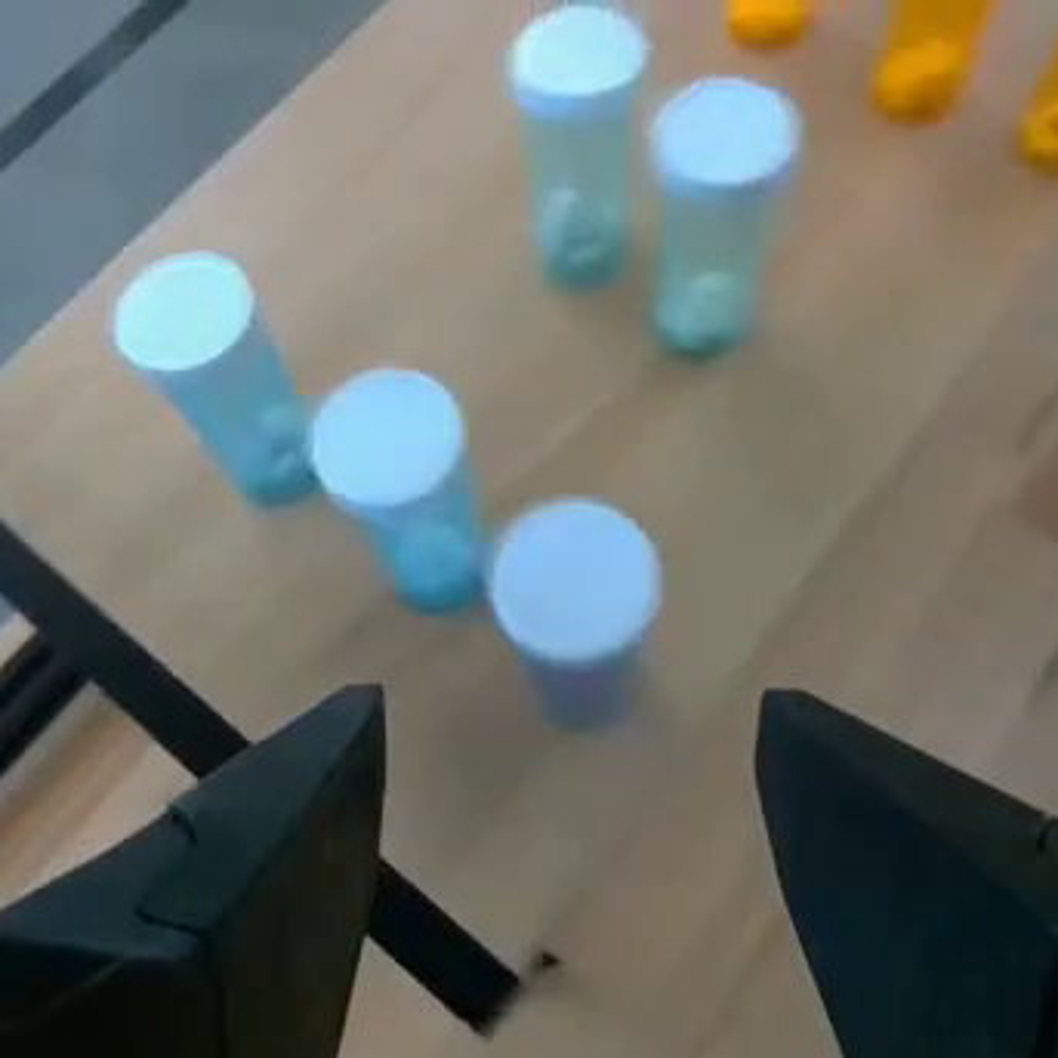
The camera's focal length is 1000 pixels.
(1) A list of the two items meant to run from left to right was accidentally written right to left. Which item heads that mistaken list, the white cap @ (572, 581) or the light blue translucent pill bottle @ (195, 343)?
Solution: the white cap
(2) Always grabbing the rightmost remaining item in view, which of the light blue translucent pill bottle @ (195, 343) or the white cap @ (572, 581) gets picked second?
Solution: the light blue translucent pill bottle
